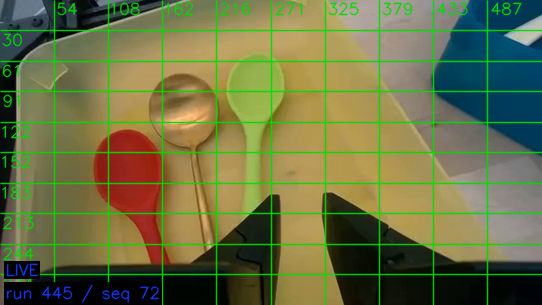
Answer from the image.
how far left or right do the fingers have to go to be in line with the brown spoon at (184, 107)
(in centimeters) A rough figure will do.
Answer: left by 7
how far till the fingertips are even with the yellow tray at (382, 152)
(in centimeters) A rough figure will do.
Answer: 8
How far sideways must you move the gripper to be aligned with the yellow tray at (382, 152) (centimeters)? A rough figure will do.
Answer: right by 6
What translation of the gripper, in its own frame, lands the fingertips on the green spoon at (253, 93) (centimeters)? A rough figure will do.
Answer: left by 2, up by 3, forward by 10
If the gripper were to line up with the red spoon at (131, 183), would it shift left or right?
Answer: left
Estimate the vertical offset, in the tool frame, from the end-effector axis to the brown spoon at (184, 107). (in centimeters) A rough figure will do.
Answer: up by 2
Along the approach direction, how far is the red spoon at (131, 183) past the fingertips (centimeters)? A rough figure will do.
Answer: 6
